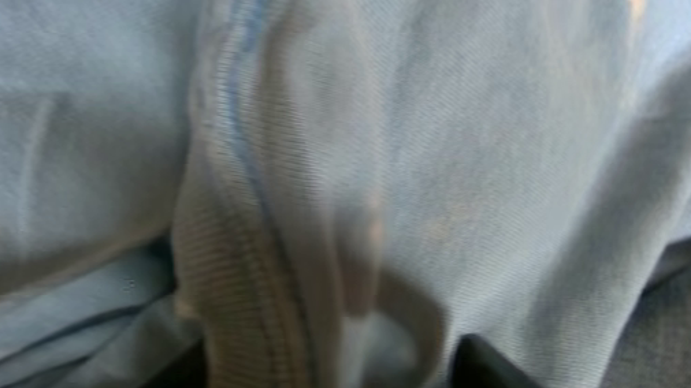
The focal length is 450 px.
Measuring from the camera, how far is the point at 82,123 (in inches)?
3.55

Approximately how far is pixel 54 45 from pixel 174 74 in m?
0.022

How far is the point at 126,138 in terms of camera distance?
9.3 centimetres

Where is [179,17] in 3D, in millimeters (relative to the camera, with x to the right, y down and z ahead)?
(-34, -36, 91)

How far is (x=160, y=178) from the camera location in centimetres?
9.4

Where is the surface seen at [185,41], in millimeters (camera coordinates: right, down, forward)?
(-33, -32, 92)

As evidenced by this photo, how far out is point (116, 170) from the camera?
3.64 inches

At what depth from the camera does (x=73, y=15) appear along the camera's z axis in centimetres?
8.6

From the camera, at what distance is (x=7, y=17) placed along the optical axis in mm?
82

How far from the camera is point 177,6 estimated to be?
0.298 feet

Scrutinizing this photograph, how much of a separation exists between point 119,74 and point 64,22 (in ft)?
0.042

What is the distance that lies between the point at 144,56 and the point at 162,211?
1.26 inches

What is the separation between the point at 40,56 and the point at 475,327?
0.113 meters

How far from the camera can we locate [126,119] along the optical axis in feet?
0.303

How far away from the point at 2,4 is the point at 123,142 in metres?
0.032

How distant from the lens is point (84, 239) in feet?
0.296

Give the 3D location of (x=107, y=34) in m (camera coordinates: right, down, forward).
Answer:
(-0.047, -0.032, 0.088)
